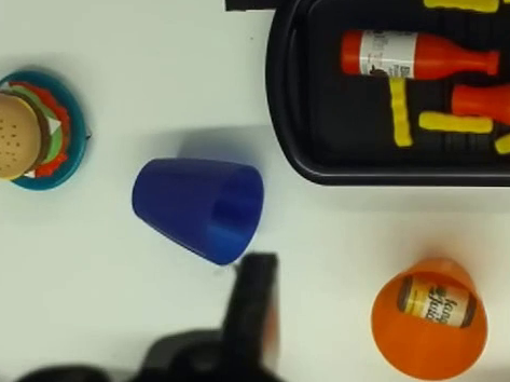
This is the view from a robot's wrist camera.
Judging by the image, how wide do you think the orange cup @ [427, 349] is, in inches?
Around 3.1 in, I'd say.

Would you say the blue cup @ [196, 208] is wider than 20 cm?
No.

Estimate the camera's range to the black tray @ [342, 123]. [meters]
I'd say 0.599 m.

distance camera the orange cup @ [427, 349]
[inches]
About 21.6 in from the camera.

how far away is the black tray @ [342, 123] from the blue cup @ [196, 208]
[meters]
That's roughly 0.126 m.

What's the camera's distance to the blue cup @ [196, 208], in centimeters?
I'd estimate 56.6 cm.

